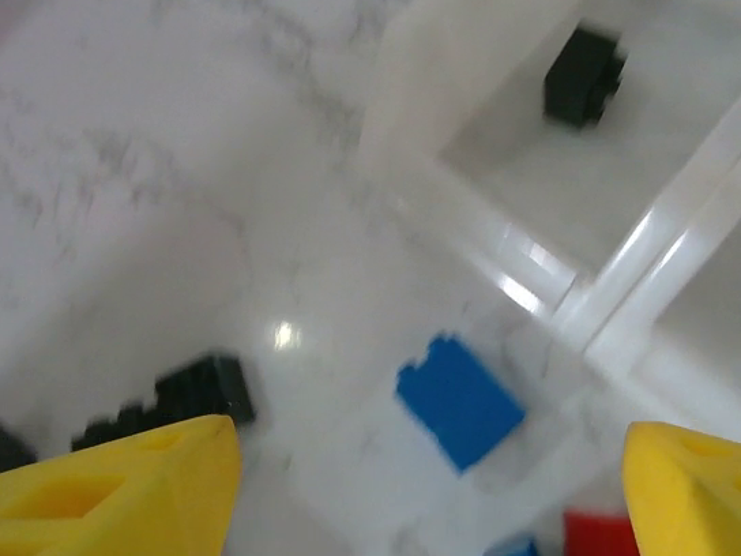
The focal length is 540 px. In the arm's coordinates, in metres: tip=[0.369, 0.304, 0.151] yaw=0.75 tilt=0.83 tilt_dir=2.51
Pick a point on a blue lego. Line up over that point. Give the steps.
Blue lego: pixel (452, 395)
Going straight down, the gripper lands at: (490, 450)
Error right in the image ≈ -0.013 m
Error up in the image ≈ 0.019 m
Image right, in the arm's axes = (cos(yaw), sin(yaw)) = (cos(0.75), sin(0.75)) = (0.732, 0.682)
Image up, in the arm's axes = (-sin(yaw), cos(yaw)) = (-0.682, 0.732)
Move = error right × image right + error up × image up = -0.013 × (0.732, 0.682) + 0.019 × (-0.682, 0.732) = (-0.022, 0.005) m
Goal = tip + move = (0.369, 0.304) + (-0.022, 0.005) = (0.347, 0.309) m
Length of the move = √((-0.022)² + 0.005²) = 0.023 m
Lined up before the move (within 0.02 m)? 0.023 ≥ 0.02, so no
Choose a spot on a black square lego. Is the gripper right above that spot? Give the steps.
Black square lego: pixel (583, 78)
Going straight down, the gripper lands at: (490, 450)
Error right in the image ≈ 0.045 m
Error up in the image ≈ 0.144 m
Image right, in the arm's axes = (cos(yaw), sin(yaw)) = (cos(0.75), sin(0.75)) = (0.732, 0.682)
Image up, in the arm's axes = (-sin(yaw), cos(yaw)) = (-0.682, 0.732)
Move = error right × image right + error up × image up = 0.045 × (0.732, 0.682) + 0.144 × (-0.682, 0.732) = (-0.065, 0.136) m
Goal = tip + move = (0.369, 0.304) + (-0.065, 0.136) = (0.304, 0.440) m
Length of the move = √((-0.065)² + 0.136²) = 0.151 m
Lined up (within 0.02 m)? 0.151 ≥ 0.02, so no
